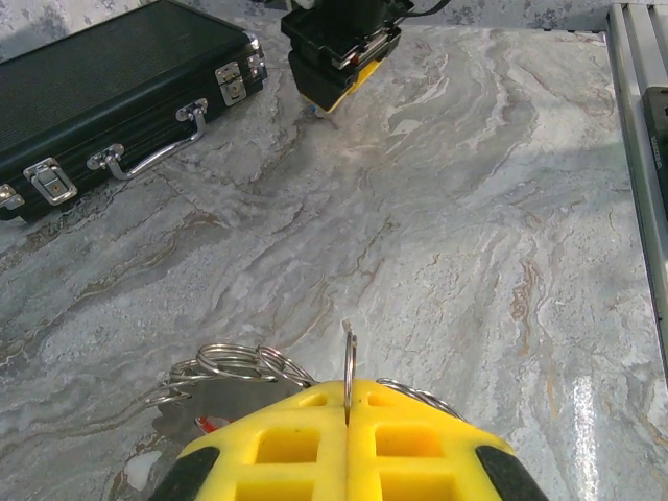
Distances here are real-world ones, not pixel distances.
Any idea how far the spot at (576, 181) is from the spot at (572, 349)? No need to be exact. Reply in plain English.
=> Approximately 0.16 meters.
The spot at (132, 416) is how far from the spot at (381, 357)? No need to be exact. Reply in plain English.
=> Roughly 0.16 meters.
i need the depth for the spot at (132, 416)
No need to be exact. Reply in plain English.
=> Looks like 0.26 meters.
Compare the spot at (381, 357) with the spot at (576, 181): which one is closer to the camera? Reply in plain English.
=> The spot at (381, 357), by the look of it.
I need to know which is nearer the camera, the spot at (187, 32) or the spot at (572, 349). Reply in plain English.
=> The spot at (572, 349), I think.
